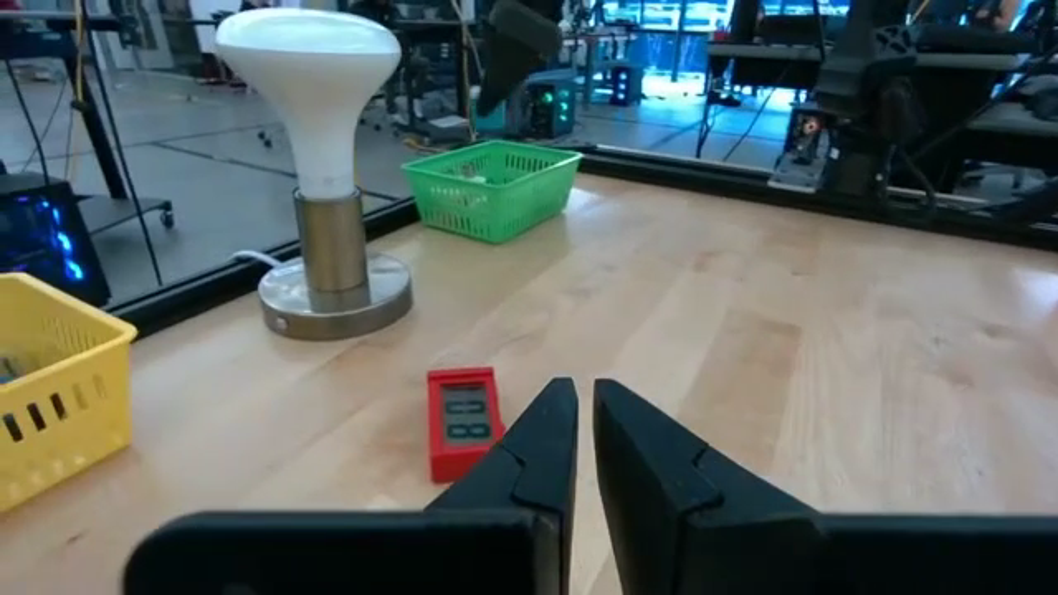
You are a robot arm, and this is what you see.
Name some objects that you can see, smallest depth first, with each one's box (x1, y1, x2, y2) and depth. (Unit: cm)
- yellow plastic basket: [0, 273, 137, 512]; 20.9 cm
- red digital multimeter: [428, 367, 506, 483]; 25.1 cm
- white lamp: [217, 8, 412, 339]; 26.5 cm
- green plastic basket: [403, 140, 582, 243]; 44.1 cm
- black computer tower: [0, 174, 111, 306]; 184.4 cm
- black computer tower: [524, 78, 575, 139]; 416.5 cm
- black computer tower: [610, 64, 643, 106]; 453.4 cm

